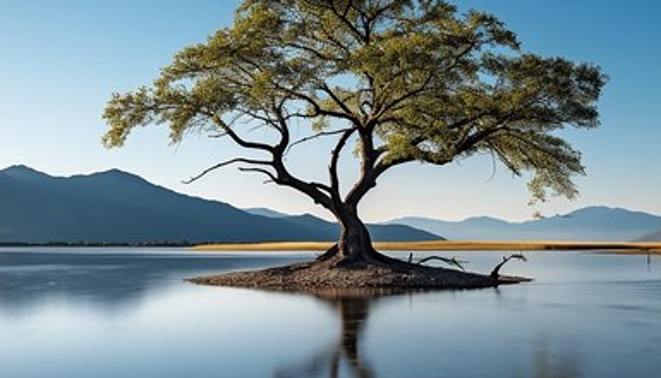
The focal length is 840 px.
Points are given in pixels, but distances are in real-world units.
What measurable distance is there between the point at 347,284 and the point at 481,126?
13749 mm

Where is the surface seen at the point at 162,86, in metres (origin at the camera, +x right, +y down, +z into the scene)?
(-10.89, -6.61, 53.99)

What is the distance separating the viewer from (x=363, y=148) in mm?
57315

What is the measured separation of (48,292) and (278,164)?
16.6 metres

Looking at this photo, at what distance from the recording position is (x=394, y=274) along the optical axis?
54.6 metres

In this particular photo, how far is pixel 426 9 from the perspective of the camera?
2200 inches

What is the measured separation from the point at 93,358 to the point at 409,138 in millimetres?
33024

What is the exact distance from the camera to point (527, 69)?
175 feet

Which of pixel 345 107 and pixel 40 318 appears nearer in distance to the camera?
pixel 40 318

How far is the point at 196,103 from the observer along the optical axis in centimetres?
5360

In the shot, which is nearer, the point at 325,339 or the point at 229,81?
the point at 325,339

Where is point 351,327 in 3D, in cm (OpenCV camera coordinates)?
(72, 487, 3015)

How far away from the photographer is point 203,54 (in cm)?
5239

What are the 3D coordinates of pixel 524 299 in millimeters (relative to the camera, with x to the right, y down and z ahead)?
(10031, 5703, 44378)

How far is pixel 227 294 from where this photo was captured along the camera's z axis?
49.1m

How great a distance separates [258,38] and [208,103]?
17.2 ft

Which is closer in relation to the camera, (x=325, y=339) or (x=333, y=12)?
(x=325, y=339)

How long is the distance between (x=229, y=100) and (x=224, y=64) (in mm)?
2347

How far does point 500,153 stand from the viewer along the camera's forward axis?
60.0 m

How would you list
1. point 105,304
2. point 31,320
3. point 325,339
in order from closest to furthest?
point 325,339, point 31,320, point 105,304

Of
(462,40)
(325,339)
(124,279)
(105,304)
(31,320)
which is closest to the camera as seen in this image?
(325,339)

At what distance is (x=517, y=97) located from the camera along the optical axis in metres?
52.6

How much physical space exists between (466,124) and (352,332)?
1175 inches
